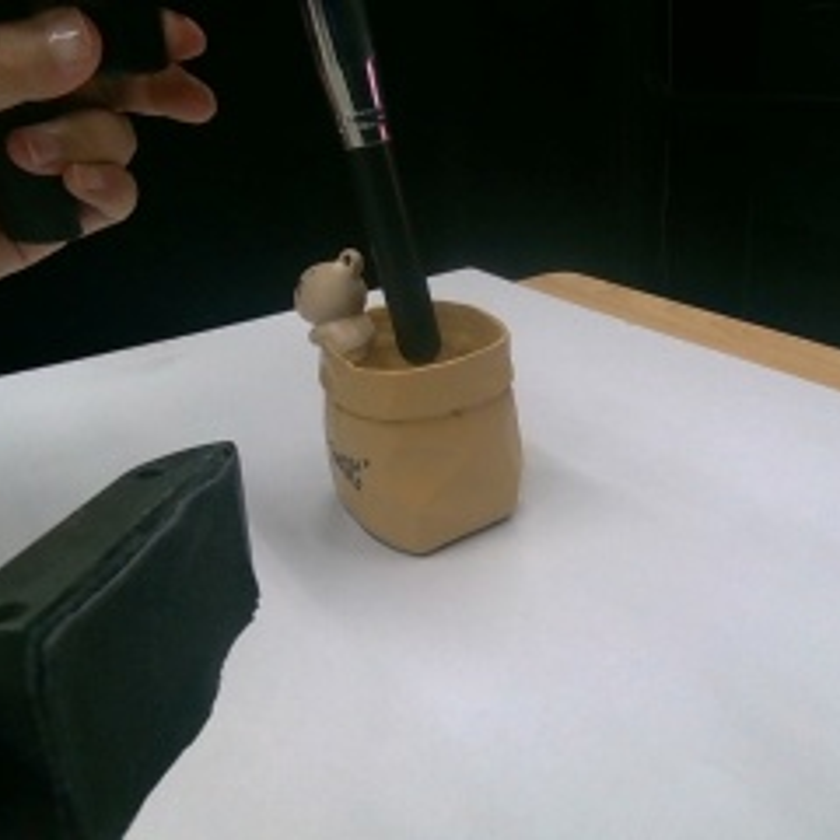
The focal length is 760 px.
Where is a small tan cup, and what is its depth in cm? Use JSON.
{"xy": [421, 418], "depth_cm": 26.7}
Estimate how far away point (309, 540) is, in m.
0.302
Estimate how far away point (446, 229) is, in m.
1.273
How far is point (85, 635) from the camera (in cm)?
6.2
